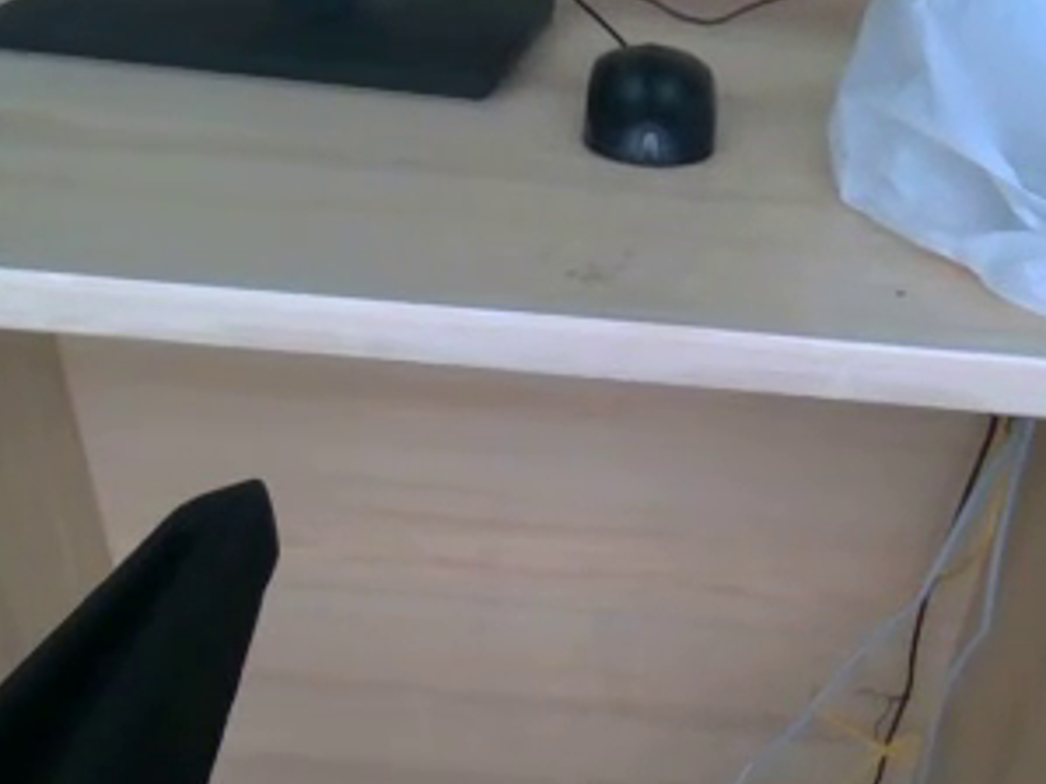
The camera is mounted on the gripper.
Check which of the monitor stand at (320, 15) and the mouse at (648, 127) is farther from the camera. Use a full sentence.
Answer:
In this photo, of the monitor stand at (320, 15) and the mouse at (648, 127), the more distant one is the monitor stand.
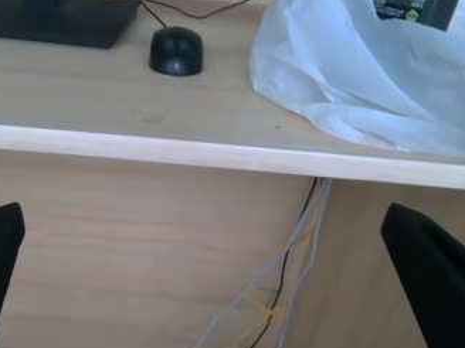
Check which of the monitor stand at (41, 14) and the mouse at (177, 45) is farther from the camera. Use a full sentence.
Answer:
In this photo, of the monitor stand at (41, 14) and the mouse at (177, 45), the more distant one is the monitor stand.
